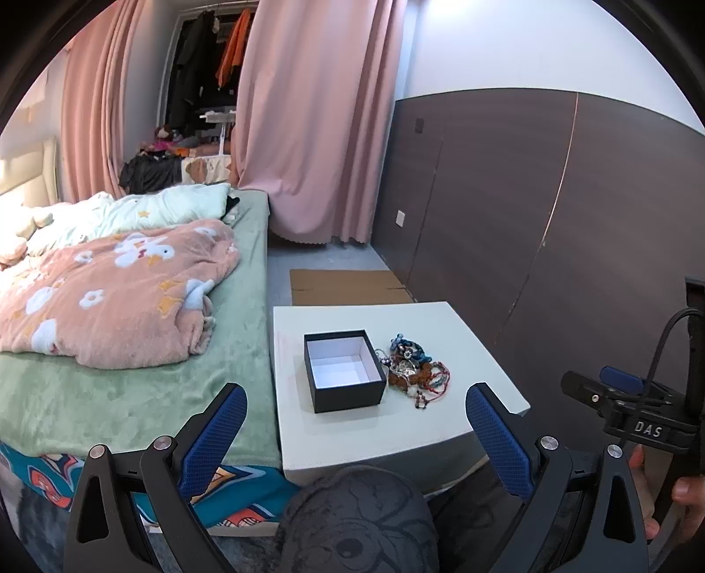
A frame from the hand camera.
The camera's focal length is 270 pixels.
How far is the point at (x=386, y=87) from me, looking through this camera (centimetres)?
136.0 cm
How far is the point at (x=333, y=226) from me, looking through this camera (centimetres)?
190.2 cm
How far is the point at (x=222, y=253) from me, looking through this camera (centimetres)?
71.0 cm
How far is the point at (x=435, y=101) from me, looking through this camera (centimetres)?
112.8 cm
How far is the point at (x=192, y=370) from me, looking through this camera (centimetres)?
39.2 cm
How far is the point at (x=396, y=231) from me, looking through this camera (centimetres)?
171.3 cm
